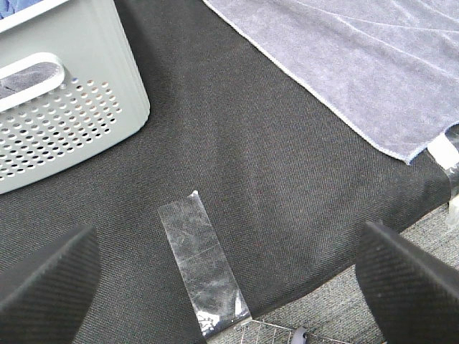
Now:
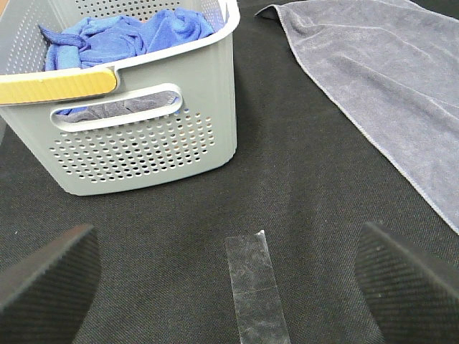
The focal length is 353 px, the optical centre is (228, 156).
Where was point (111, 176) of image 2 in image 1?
[9, 172]
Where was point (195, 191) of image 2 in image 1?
[114, 165]
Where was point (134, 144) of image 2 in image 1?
[22, 131]
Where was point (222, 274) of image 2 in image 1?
[162, 246]
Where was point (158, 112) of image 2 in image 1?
[40, 90]
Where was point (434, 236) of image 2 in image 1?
[358, 157]
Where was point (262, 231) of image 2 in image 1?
[195, 191]
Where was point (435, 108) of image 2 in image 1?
[343, 26]
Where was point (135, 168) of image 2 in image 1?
[35, 156]
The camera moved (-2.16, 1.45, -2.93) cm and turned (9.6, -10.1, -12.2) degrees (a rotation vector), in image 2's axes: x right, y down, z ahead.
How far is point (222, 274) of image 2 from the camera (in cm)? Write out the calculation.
Same point in image 1: (162, 246)
Lens distortion: small
With the camera's turn undone = (162, 246) rotated by (-9.6, 10.1, 12.2) degrees = (198, 299)
Disparity in y = 299 - 274 = 25 px
Pixels from centre = 299 - 156 = 143 px
Depth = (focal length · move down - pixels from centre · move ahead) / disparity = (353 · 1.45 - 143 · (-2.93)) / 25 = (511.85 - (-418.99)) / 25 = 930.84 / 25 = 37.2 cm
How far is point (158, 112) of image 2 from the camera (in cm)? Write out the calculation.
Same point in image 1: (40, 90)
Lens distortion: small
With the camera's turn undone = (40, 90) rotated by (-9.6, 10.1, 12.2) degrees = (127, 124)
Disparity in x = 127 - 158 = -31 px
Pixels from centre = 127 - 228 = -101 px
Depth = (focal length · move right - pixels from centre · move ahead) / disparity = (353 · (-2.16) - (-101) · (-2.93)) / (-31) = (-762.48 - 295.93) / (-31) = -1058.41 / (-31) = 34.1 cm
